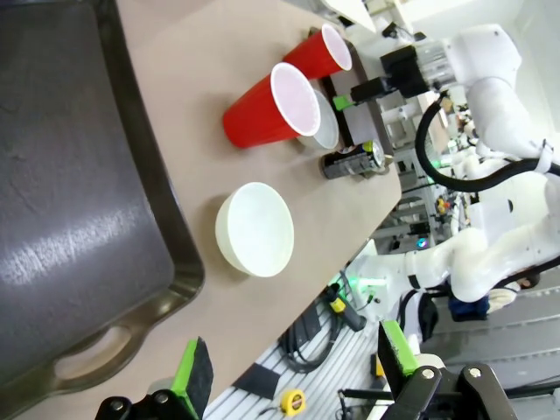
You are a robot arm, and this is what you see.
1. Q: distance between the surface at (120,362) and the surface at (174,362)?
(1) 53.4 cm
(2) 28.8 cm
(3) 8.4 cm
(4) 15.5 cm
3
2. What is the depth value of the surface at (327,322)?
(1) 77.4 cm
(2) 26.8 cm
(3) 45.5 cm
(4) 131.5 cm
1
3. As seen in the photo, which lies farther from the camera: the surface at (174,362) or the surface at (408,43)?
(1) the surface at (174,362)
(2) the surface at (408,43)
2
